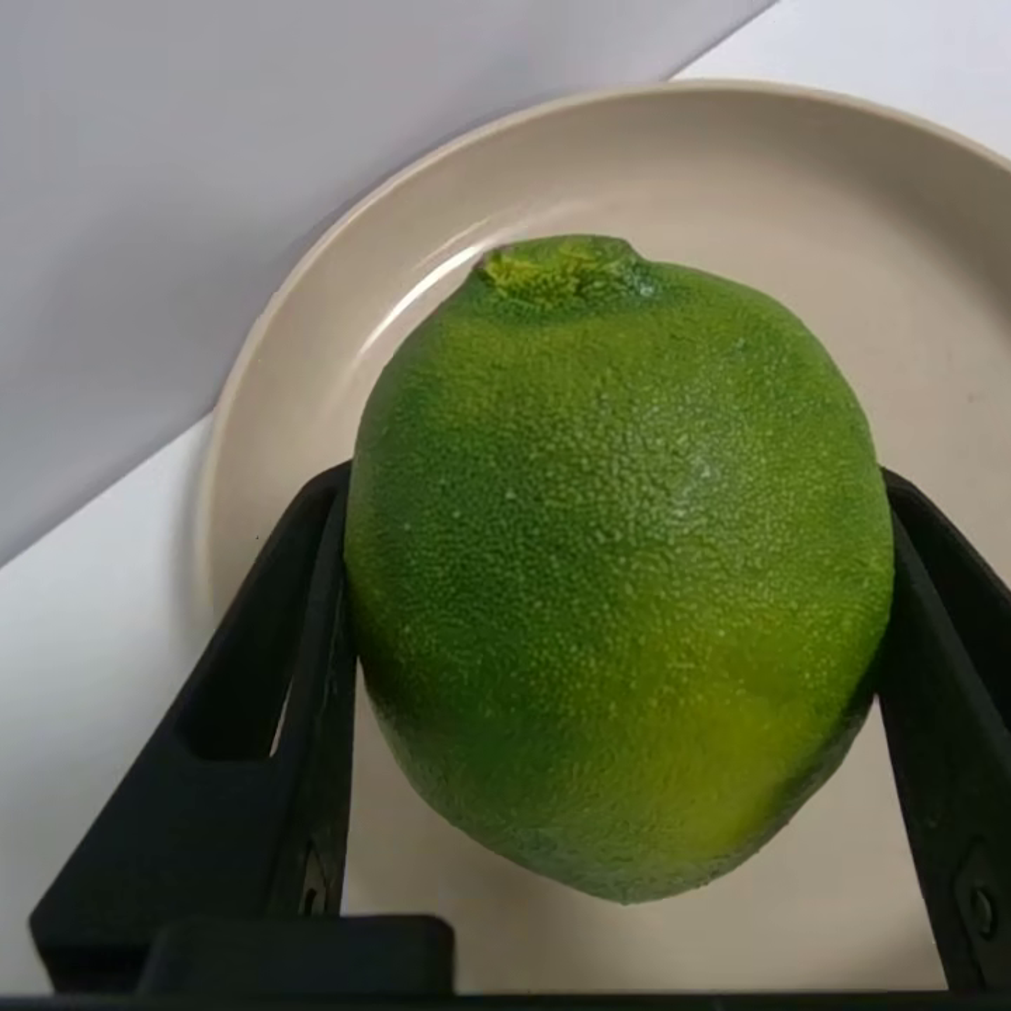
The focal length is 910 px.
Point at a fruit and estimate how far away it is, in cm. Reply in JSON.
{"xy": [618, 510], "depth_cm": 8.5}
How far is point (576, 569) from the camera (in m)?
0.09
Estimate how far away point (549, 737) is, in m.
0.09
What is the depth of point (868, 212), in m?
0.26
